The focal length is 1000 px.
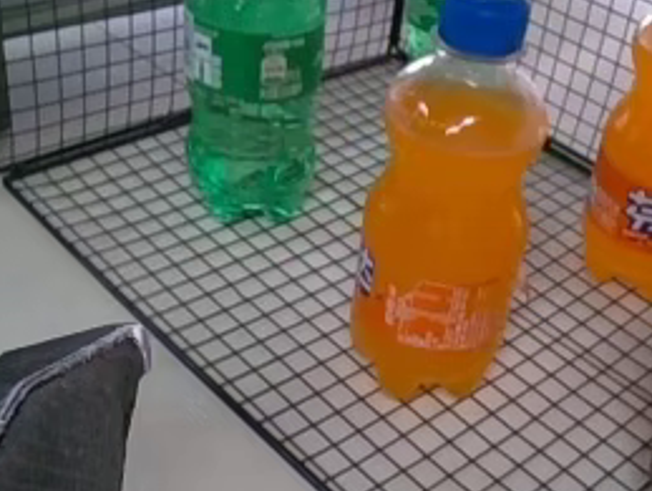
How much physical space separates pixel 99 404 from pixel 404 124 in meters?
0.263

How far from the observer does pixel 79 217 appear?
0.473m

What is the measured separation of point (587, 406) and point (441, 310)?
0.088 m

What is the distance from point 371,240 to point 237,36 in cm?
11.3

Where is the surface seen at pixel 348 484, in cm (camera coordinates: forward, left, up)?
(35.7, -0.8, -8.7)

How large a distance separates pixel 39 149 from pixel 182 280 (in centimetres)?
12.0

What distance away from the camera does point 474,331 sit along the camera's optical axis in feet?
1.198

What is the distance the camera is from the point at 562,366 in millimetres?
417

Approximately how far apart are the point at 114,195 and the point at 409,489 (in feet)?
0.717

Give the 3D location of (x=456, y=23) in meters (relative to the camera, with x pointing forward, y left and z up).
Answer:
(0.321, -0.042, 0.071)

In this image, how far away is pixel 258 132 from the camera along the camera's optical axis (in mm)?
447

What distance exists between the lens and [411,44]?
20.16 inches

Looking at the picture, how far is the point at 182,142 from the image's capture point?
0.534m

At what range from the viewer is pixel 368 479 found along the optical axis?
36.0 centimetres

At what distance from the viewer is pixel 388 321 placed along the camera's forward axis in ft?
1.212

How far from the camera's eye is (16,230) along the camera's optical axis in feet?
1.519

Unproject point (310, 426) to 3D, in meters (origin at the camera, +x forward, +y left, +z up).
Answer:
(0.380, 0.005, -0.070)
